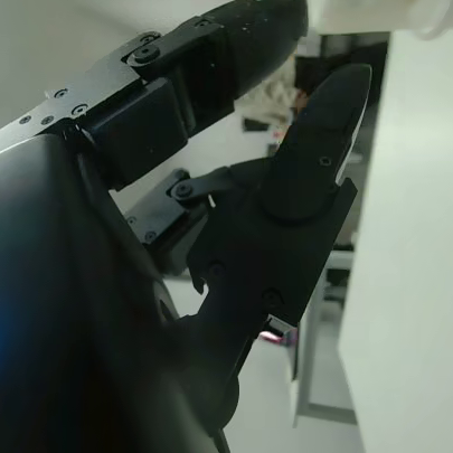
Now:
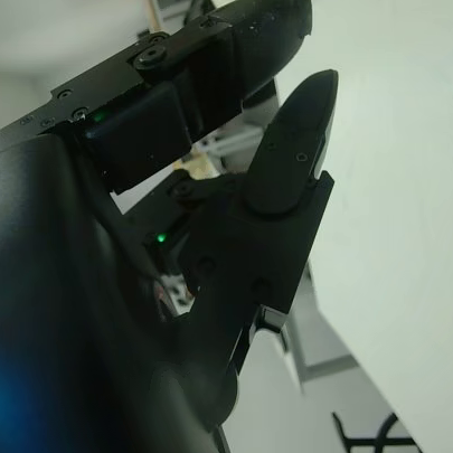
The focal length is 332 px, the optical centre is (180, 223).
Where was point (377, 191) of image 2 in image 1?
[428, 245]
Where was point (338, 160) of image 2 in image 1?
[404, 203]
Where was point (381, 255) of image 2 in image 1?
[411, 310]
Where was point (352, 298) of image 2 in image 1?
[371, 345]
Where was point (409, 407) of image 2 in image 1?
out of view
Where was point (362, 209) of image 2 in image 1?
[409, 259]
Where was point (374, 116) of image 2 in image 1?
[449, 168]
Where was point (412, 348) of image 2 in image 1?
[406, 410]
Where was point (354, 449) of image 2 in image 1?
out of view
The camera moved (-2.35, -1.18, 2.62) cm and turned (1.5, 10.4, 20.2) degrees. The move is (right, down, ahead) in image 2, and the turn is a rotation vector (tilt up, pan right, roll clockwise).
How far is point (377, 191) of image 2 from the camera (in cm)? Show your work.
In image 1: (428, 245)
Lens distortion: small
With the camera's turn undone = (428, 245) rotated by (-1.5, -10.4, -20.2) degrees = (340, 183)
Shift in x = 340 − 377 = -37 px
Pixels from centre = 340 − 180 = 160 px
Depth = (focal length × move right − pixels from centre × move ahead) ÷ shift = (332 × (-2.35) − 160 × 2.62) ÷ (-37) = (-780.2 − 419.2) ÷ (-37) = -1199.4 ÷ (-37) = 32.4 cm
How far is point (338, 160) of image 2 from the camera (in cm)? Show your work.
In image 1: (404, 203)
Lens distortion: small
With the camera's turn undone = (404, 203) rotated by (-1.5, -10.4, -20.2) degrees = (309, 154)
Shift in x = 309 − 338 = -29 px
Pixels from centre = 309 − 180 = 129 px
Depth = (focal length × move right − pixels from centre × move ahead) ÷ shift = (332 × (-2.35) − 129 × 2.62) ÷ (-29) = (-780.2 − 337.98) ÷ (-29) = -1118.18 ÷ (-29) = 38.6 cm
